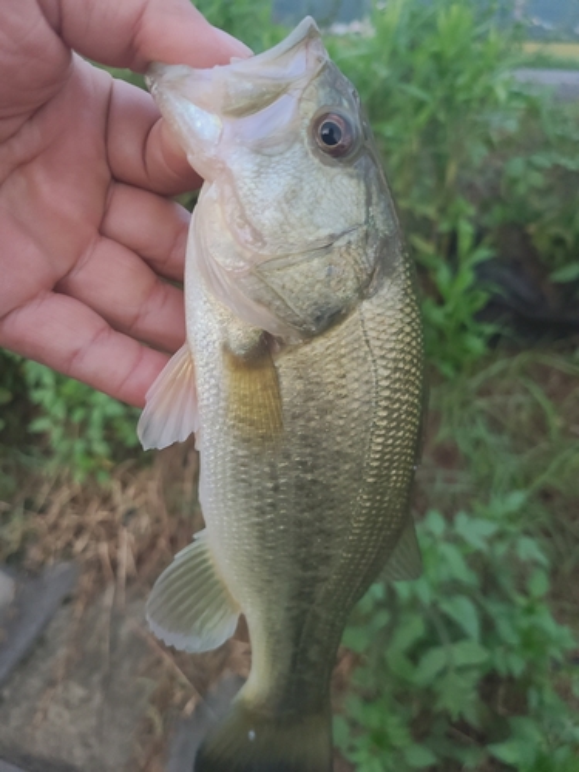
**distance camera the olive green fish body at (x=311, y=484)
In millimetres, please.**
Around 232 mm

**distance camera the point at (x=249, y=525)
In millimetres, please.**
Around 240 mm

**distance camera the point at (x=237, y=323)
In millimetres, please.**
Around 227 mm

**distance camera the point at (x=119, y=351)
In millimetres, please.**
Around 271 mm

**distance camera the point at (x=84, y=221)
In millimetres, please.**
Around 274 mm

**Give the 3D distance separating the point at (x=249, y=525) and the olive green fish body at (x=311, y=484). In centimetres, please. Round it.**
Around 2 cm

